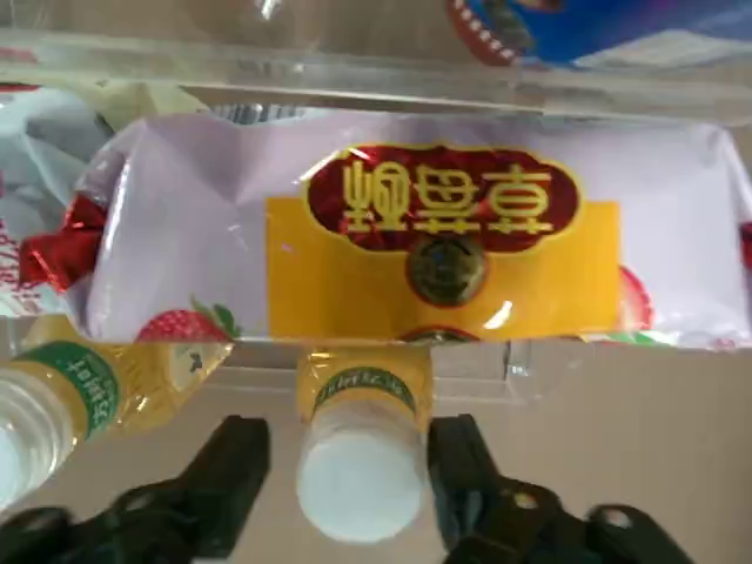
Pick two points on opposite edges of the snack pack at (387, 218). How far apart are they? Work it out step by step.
Real size ≈ 5.3 cm
Opposite edges: (386, 339), (388, 114)
Size in pixels = √((388 - 386)² + (339 - 114)²) = 225 px
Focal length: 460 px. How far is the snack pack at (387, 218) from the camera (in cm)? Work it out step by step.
Depth = focal length × real size / size in pixels = 460 × 5.3 / 225 = 10.8 cm
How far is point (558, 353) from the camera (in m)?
0.297
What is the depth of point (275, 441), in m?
0.308
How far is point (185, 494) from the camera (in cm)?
9.8
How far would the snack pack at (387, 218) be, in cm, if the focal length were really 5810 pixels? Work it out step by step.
Depth = focal length × real size / size in pixels = 5810 × 5.3 / 225 = 136.9 cm
